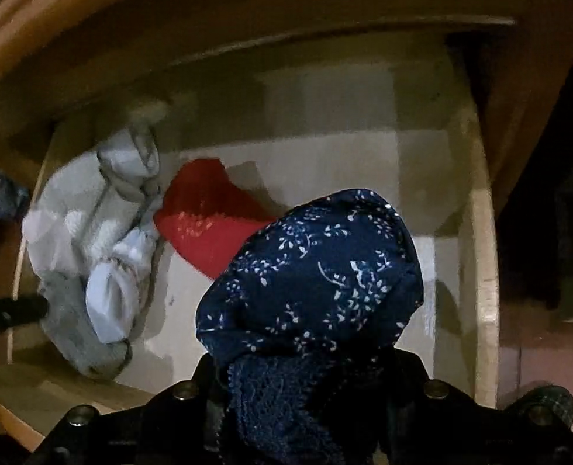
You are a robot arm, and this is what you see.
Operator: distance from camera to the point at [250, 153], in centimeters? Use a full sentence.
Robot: From the viewpoint of this photo, the point at [250, 153] is 29.0 cm away.
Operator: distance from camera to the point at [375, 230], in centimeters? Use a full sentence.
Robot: From the viewpoint of this photo, the point at [375, 230] is 9.6 cm away.
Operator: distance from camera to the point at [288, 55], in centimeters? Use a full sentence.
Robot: From the viewpoint of this photo, the point at [288, 55] is 28.0 cm away.
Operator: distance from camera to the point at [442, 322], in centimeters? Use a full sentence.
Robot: From the viewpoint of this photo, the point at [442, 322] is 20.3 cm away.
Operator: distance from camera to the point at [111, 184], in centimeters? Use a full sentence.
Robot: From the viewpoint of this photo, the point at [111, 184] is 25.7 cm away.
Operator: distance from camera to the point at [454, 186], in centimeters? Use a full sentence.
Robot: From the viewpoint of this photo, the point at [454, 186] is 22.4 cm away.
